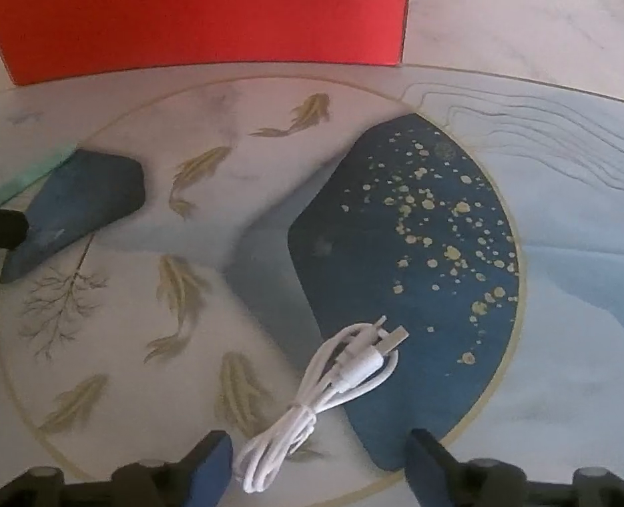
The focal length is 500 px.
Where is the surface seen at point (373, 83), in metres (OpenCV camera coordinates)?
(0.036, -0.105, 0.289)

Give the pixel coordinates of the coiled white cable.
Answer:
(326, 398)

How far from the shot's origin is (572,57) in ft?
1.073

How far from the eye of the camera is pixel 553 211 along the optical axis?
0.226 m

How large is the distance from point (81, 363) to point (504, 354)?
0.168 meters

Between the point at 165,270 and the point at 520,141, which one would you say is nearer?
the point at 165,270

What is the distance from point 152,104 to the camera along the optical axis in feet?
0.927

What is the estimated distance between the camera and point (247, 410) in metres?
0.169

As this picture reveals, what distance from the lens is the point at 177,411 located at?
6.63 inches

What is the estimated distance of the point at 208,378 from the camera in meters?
0.177

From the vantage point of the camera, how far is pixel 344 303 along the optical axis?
195mm

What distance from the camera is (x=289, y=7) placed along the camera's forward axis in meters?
0.269

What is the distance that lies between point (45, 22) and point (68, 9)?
0.071 feet

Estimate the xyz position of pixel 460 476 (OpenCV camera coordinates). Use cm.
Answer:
(3.0, 4.4, 8.9)

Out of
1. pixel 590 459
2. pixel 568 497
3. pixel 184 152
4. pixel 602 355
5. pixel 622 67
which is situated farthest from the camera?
pixel 622 67

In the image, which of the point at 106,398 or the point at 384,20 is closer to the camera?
the point at 106,398

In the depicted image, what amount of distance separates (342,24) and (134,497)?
275 mm

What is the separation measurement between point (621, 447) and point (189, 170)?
0.765 feet
